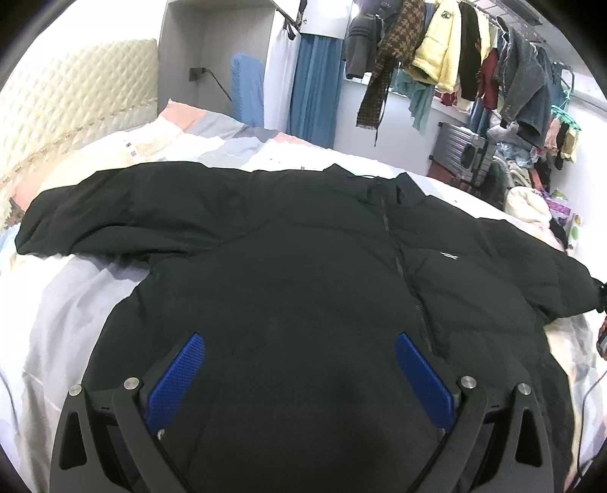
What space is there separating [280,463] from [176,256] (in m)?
0.222

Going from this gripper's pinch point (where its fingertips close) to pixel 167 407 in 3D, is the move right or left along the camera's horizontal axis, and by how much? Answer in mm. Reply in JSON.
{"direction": "left", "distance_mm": 51}

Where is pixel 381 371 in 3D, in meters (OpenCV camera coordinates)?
(0.062, 0.081, 0.157)

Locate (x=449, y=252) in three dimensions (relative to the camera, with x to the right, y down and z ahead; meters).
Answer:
(0.228, -0.018, 0.303)

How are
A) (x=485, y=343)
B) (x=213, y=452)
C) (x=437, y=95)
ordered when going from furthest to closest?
1. (x=437, y=95)
2. (x=485, y=343)
3. (x=213, y=452)

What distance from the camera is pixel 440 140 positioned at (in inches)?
63.78

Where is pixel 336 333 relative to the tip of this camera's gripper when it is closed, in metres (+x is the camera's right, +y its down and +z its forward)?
(0.029, 0.020, 0.049)

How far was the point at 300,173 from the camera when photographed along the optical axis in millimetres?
400

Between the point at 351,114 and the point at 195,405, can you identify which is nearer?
the point at 195,405

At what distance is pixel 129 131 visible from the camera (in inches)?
18.28

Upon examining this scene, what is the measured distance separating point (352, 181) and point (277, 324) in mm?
339

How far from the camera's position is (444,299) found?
0.220m

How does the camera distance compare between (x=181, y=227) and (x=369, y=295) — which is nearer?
(x=369, y=295)

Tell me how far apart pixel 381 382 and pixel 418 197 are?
36.4cm

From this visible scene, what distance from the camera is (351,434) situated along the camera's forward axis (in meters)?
0.118

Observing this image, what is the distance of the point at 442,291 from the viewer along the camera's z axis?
23.1cm

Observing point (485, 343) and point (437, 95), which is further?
point (437, 95)

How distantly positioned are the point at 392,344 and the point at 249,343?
0.116 meters

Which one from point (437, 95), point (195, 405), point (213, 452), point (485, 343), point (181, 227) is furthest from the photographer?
point (437, 95)

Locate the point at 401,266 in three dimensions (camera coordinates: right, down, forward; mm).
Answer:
(129, 2, 278)

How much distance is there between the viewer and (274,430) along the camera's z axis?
11.8 cm

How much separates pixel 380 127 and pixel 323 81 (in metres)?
0.664

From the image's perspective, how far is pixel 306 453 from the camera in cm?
10.6

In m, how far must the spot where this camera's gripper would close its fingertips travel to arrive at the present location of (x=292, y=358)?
0.046

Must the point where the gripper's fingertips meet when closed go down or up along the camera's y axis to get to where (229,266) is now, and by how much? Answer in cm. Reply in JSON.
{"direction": "up", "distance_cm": 3.3}

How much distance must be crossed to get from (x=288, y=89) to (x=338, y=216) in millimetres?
1716

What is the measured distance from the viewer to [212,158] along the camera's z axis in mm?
533
